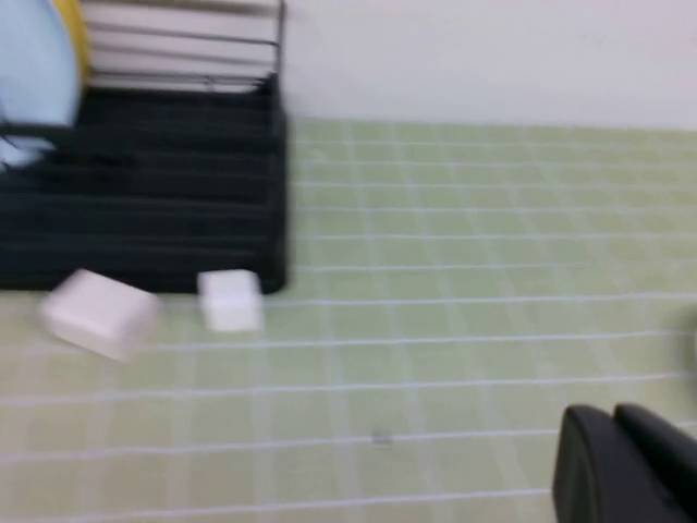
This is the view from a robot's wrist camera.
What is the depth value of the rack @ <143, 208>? 52.5 cm
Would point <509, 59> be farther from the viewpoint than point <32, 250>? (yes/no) Yes
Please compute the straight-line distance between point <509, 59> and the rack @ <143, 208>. 42.5 cm
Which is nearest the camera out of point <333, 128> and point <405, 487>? Point <405, 487>
